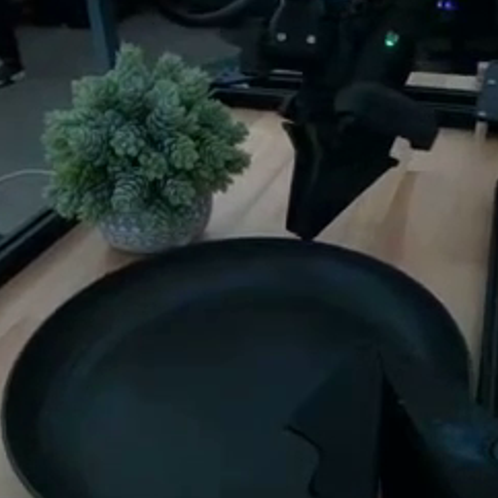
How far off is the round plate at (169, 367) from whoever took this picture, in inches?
15.7 inches
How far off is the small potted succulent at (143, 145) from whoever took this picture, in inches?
17.2 inches
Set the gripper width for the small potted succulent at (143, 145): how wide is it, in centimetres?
11.0 centimetres
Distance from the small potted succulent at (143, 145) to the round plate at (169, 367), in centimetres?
14.7 centimetres
